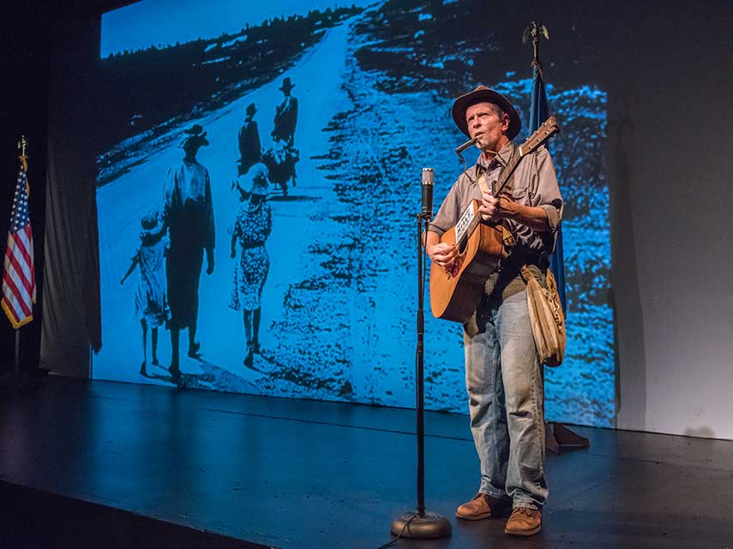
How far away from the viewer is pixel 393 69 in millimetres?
5724

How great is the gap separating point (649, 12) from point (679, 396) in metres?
2.33

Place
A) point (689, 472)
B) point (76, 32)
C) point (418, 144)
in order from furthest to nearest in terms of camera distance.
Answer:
point (76, 32)
point (418, 144)
point (689, 472)

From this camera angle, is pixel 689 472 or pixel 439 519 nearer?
pixel 439 519

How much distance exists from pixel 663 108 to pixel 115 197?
526 centimetres

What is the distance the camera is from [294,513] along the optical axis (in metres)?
2.79

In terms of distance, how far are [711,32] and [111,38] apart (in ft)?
19.0

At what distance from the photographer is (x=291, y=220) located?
6219 mm

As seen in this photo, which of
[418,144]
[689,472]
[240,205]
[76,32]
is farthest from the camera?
[76,32]

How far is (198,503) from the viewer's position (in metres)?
2.93

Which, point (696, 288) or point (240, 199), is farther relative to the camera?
point (240, 199)

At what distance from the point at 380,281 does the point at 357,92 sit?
150 cm

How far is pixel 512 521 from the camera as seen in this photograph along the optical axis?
8.13 ft

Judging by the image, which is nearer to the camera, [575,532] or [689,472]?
[575,532]

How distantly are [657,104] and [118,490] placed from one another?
3.69 metres

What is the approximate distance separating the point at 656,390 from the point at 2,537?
11.9 feet

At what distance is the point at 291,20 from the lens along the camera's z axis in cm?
639

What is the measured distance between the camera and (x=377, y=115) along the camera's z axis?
5776 millimetres

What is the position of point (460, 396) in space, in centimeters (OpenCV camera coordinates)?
(66, 85, 530)

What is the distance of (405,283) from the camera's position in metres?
5.56

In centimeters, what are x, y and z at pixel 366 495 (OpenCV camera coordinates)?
(0, 90, 308)

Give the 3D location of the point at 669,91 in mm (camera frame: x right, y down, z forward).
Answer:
(1808, -1097, 4578)

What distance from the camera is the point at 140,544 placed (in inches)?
109
